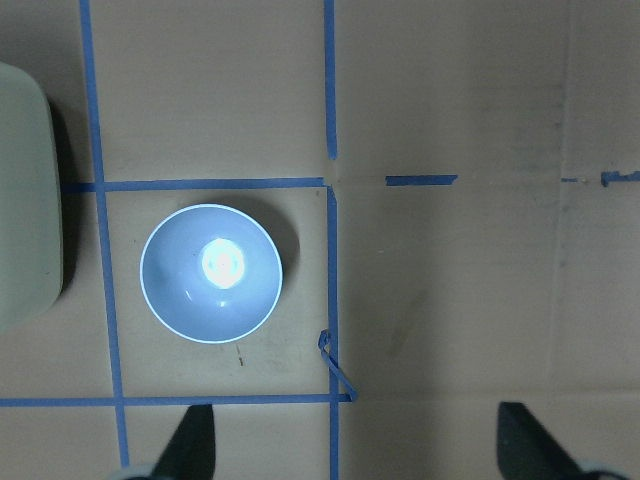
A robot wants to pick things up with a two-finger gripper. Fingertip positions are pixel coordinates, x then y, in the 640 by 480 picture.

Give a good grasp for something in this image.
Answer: [[162, 211], [200, 250]]

